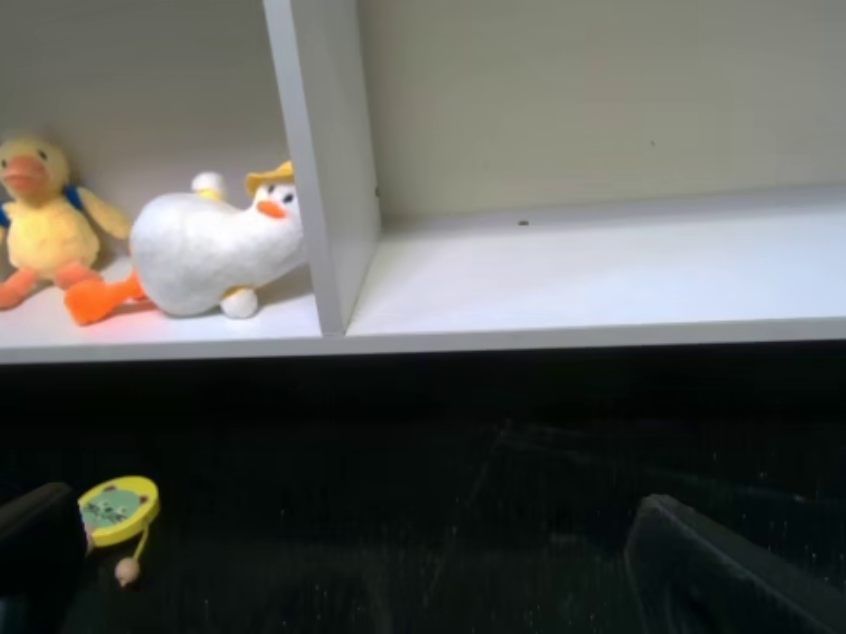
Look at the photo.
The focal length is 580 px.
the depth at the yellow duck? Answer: About 16.6 inches.
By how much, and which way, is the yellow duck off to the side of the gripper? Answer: Left: 9.0 inches.
